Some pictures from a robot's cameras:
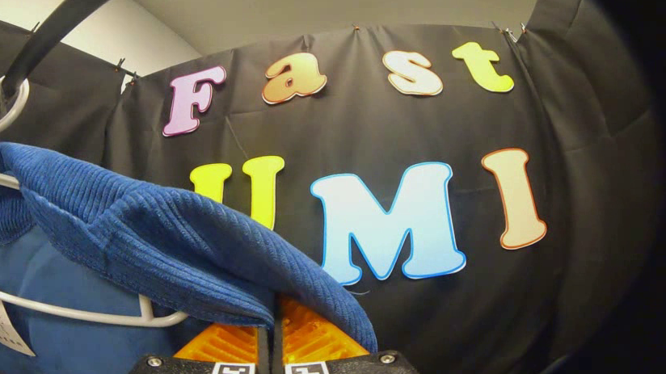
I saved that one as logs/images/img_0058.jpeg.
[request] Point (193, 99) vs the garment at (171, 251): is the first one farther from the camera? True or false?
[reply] true
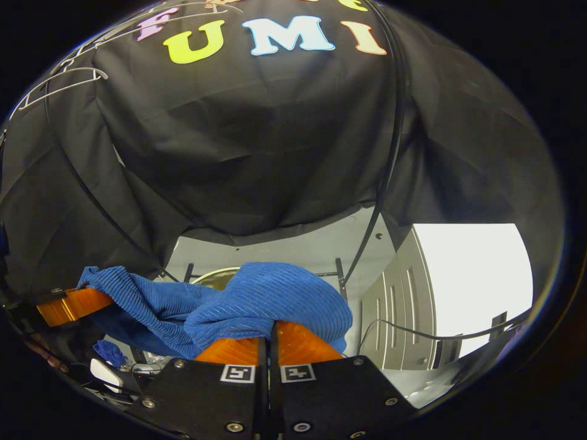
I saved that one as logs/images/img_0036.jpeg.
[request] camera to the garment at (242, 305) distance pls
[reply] Estimated at 106 mm.
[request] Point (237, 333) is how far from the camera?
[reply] Maybe 94 mm.
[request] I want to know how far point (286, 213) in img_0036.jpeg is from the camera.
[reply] I'd estimate 1334 mm.
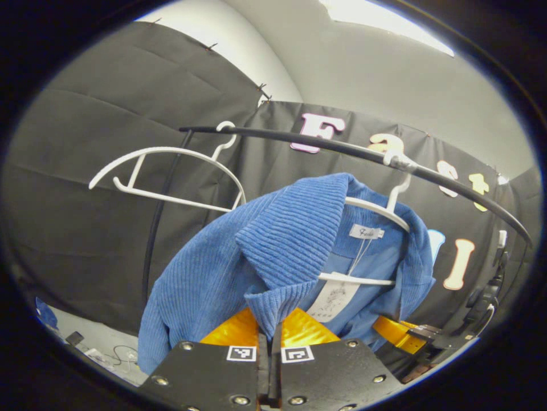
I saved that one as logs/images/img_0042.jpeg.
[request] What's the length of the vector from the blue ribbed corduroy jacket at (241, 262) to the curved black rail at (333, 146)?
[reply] Estimated: 212 mm.
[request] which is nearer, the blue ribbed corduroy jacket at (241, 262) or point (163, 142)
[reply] Pretty sure it's the blue ribbed corduroy jacket at (241, 262).
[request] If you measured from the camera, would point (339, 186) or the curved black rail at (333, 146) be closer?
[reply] point (339, 186)
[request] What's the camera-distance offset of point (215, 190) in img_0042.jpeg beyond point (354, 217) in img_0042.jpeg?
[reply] The gap is 804 mm.
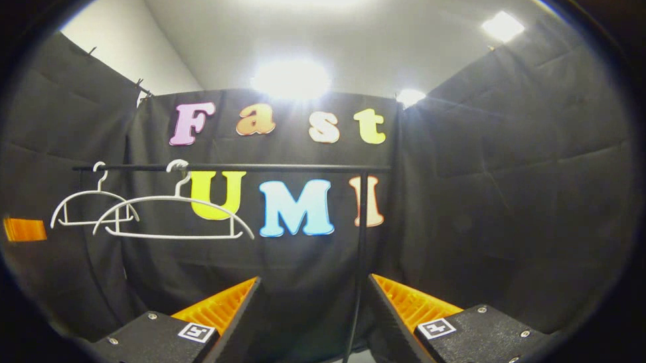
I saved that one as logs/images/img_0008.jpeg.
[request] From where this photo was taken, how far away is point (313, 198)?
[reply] 1150 mm or so.
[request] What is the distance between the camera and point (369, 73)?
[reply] The depth is 2496 mm.
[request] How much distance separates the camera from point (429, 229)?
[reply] Approximately 1022 mm.
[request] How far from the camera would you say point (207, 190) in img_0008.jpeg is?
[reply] 1077 mm from the camera.
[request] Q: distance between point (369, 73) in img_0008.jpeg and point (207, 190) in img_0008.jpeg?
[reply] Around 2565 mm, point to point.
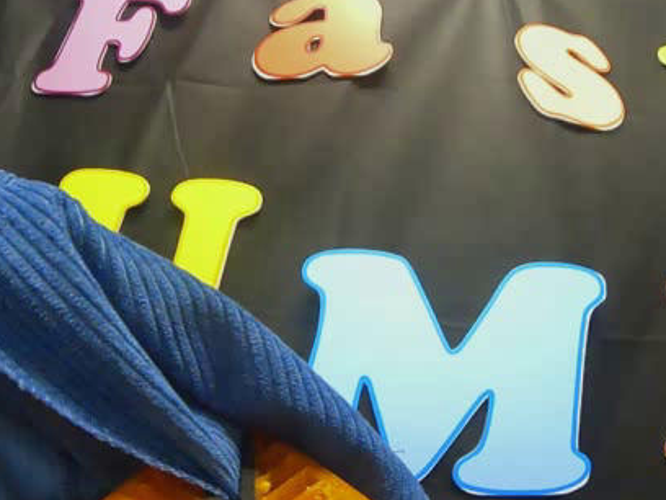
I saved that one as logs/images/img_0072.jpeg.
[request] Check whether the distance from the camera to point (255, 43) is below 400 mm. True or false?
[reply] false
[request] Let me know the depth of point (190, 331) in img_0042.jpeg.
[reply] I'd say 120 mm.
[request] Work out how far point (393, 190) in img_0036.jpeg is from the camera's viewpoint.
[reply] Somewhere near 1229 mm.
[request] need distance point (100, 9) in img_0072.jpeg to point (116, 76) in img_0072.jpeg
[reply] Estimated: 220 mm.
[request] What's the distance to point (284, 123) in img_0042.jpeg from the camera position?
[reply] It's about 1074 mm away.
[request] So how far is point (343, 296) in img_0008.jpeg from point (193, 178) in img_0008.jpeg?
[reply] It's about 1170 mm.
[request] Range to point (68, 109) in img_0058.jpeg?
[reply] About 628 mm.
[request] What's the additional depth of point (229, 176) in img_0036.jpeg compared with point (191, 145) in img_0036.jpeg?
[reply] I'd say 192 mm.
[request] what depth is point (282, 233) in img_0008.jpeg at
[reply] Approximately 1080 mm.
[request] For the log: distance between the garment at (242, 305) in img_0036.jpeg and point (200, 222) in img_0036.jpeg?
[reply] It comes to 1342 mm.
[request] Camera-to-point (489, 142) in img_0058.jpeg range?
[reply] Roughly 711 mm from the viewpoint.
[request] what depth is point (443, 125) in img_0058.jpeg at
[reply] About 746 mm.
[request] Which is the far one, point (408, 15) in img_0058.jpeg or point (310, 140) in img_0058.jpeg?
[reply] Looks like point (408, 15) in img_0058.jpeg.
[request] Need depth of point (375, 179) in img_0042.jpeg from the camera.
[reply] It's about 855 mm away.
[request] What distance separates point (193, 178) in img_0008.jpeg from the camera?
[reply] Around 1066 mm.
